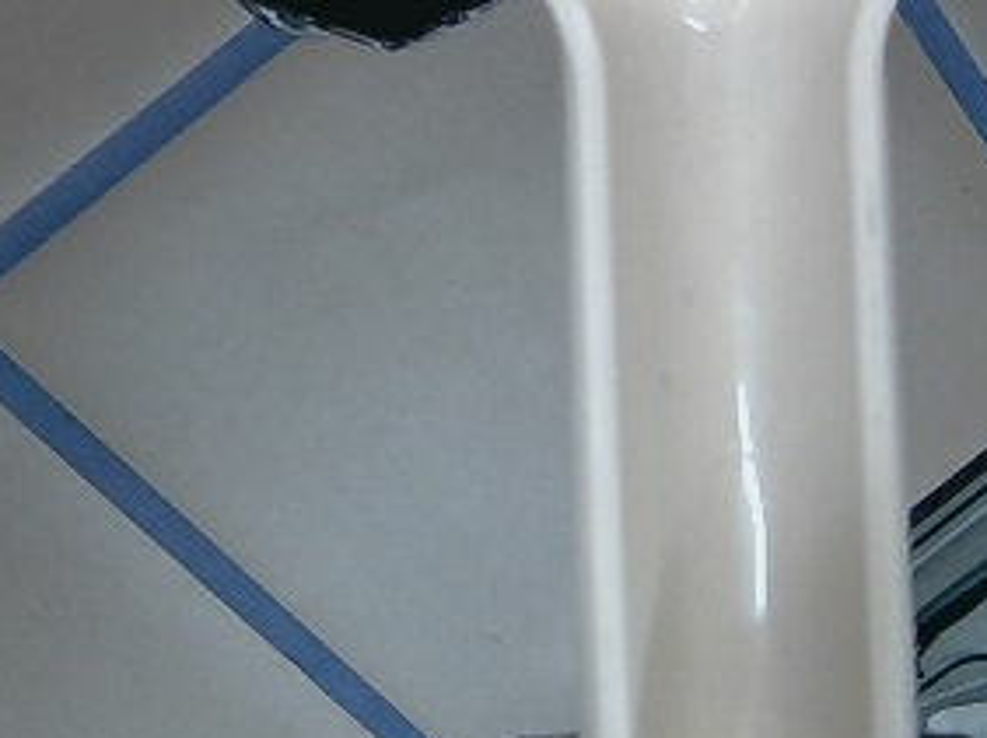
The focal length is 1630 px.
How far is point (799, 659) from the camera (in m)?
0.15
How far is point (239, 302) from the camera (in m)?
0.43
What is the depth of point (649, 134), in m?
0.16
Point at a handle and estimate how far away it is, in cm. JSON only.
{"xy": [722, 40], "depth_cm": 16.5}
